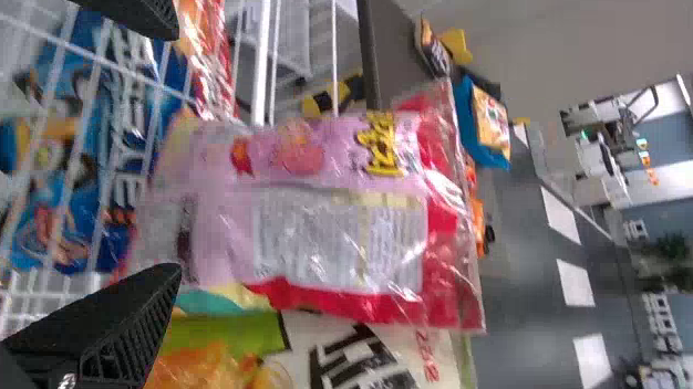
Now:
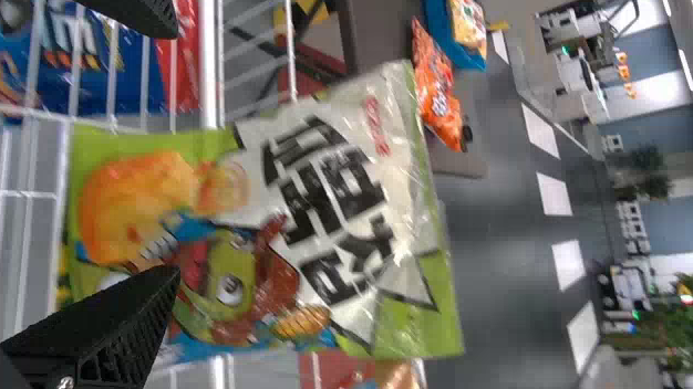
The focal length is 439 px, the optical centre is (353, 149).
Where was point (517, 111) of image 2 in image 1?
[536, 194]
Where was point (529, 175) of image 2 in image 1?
[549, 262]
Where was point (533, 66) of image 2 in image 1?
[552, 150]
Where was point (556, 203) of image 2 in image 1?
[578, 293]
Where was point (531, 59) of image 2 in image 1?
[551, 142]
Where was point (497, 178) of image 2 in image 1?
[516, 264]
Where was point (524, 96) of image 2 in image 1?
[543, 180]
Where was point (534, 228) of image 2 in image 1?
[554, 319]
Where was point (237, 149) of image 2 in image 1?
[285, 348]
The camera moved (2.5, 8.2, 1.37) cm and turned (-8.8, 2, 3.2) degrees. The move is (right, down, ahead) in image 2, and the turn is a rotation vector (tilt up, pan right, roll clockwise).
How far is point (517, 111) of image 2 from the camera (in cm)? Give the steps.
In image 1: (536, 194)
Lens distortion: small
With the camera's turn undone = (536, 194) rotated by (8.8, -2, -3.2) degrees = (518, 117)
Disparity in y = 117 − 111 = 6 px, too small to triangulate
Depth by eye ≈ 525.3 cm
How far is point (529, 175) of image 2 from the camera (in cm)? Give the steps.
In image 1: (549, 262)
Lens distortion: small
With the camera's turn undone = (549, 262) rotated by (8.8, -2, -3.2) degrees = (530, 181)
Disparity in y = 181 − 175 = 6 px, too small to triangulate
Depth by eye ≈ 496.9 cm
